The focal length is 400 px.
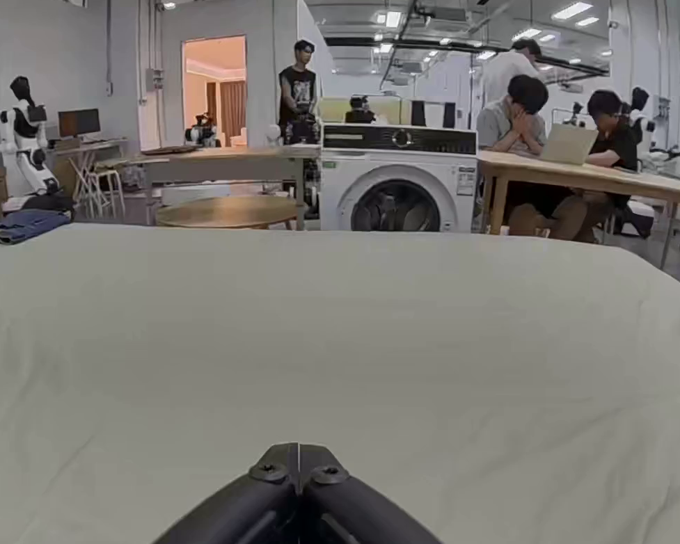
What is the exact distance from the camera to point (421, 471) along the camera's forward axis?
0.301 meters

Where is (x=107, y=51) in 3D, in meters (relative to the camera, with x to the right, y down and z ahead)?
(-3.564, -3.513, 4.865)

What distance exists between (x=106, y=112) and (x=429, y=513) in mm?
6735

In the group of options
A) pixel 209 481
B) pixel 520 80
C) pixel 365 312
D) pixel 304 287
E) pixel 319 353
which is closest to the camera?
pixel 209 481

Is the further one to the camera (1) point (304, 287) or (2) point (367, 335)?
(1) point (304, 287)

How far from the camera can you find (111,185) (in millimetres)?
3975

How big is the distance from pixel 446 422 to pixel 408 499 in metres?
0.103

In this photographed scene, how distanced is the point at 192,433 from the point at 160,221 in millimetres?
1599

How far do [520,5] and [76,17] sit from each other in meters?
8.281

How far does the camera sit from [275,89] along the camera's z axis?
230.67 inches

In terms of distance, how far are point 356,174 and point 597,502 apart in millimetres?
1307

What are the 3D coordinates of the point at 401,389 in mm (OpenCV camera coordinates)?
(66, 124, 406)

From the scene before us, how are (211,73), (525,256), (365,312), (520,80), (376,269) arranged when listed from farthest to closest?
(211,73)
(520,80)
(525,256)
(376,269)
(365,312)

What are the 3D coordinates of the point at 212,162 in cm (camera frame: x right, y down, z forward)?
(-51.5, -45.2, 152.3)

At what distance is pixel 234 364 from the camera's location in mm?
436

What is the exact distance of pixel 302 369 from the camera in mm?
436

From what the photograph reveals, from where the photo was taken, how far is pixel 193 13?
210.77 inches

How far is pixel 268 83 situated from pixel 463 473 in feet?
21.330

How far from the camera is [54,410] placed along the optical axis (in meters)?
0.317

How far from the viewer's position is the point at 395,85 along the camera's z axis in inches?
290.11

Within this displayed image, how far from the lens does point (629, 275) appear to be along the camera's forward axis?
2.553 ft

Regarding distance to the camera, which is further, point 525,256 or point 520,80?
point 520,80

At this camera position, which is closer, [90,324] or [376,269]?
[90,324]
